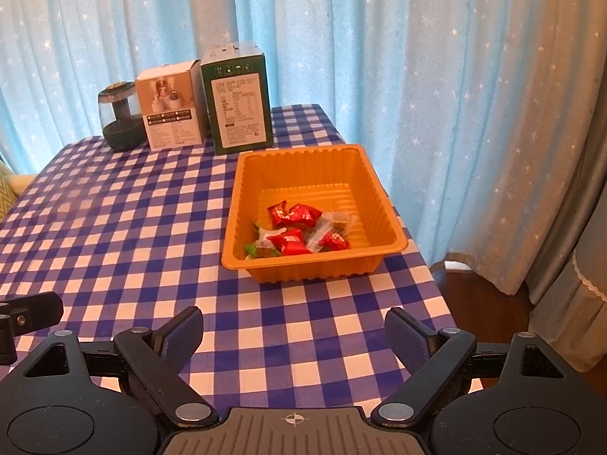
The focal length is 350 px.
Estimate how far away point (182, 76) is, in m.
0.68
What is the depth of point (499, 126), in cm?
94.2
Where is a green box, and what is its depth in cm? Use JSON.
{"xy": [234, 69], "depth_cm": 61.2}
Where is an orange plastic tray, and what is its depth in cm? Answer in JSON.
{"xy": [329, 177], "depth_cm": 60.0}
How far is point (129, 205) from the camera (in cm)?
60.3
